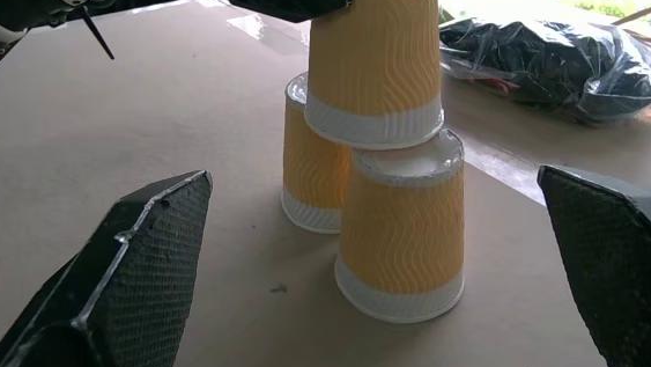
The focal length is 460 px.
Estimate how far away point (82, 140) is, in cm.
39.1
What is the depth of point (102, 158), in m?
0.37
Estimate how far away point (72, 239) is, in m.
0.29
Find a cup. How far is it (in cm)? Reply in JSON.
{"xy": [400, 257], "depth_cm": 21.7}
